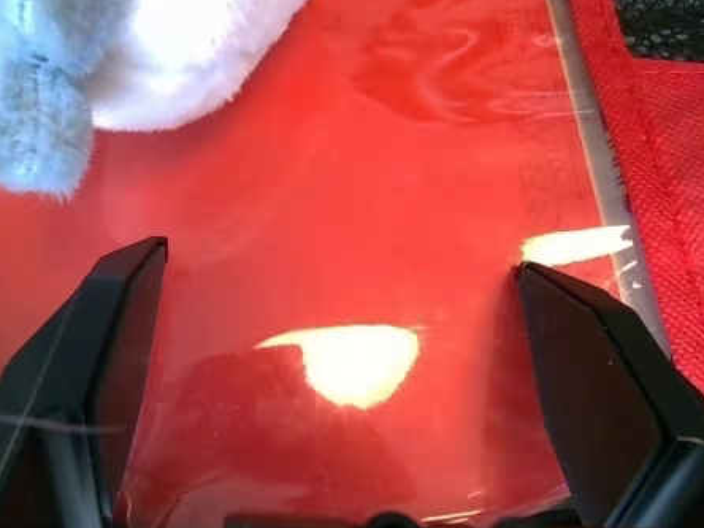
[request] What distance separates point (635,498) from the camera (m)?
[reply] 0.089
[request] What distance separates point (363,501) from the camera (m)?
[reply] 0.125
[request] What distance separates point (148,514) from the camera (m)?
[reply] 0.118
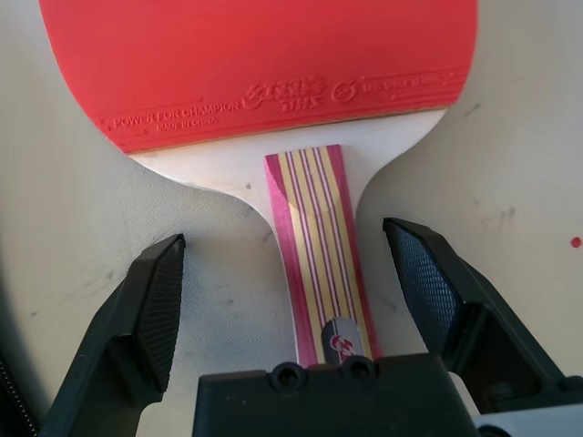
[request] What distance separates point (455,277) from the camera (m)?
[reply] 0.094
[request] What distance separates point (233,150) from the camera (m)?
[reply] 0.116
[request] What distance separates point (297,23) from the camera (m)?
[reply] 0.110
